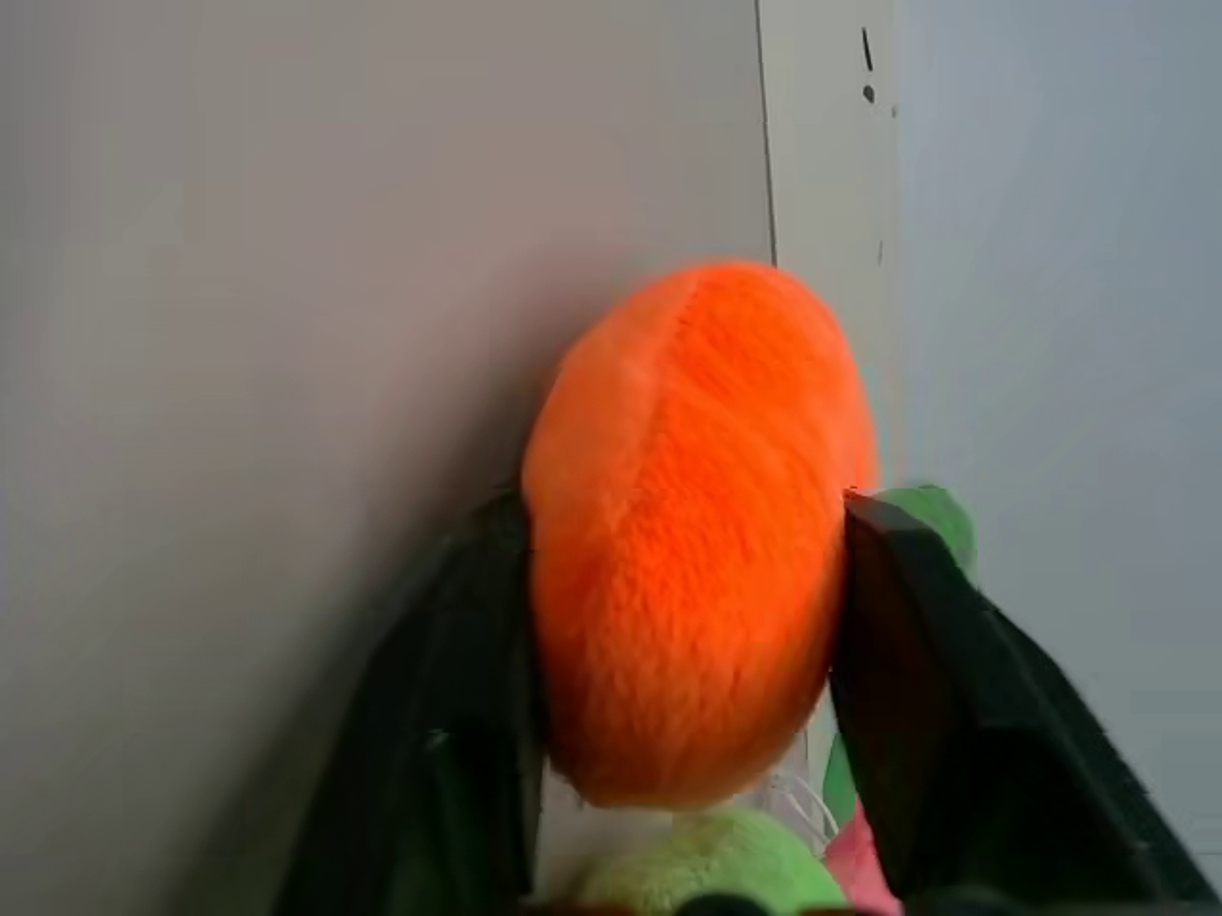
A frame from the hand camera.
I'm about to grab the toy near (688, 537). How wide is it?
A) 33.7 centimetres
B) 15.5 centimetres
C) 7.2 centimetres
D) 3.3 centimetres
D
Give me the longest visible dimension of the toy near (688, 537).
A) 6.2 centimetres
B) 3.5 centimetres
A
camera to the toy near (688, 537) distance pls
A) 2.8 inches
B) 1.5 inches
A
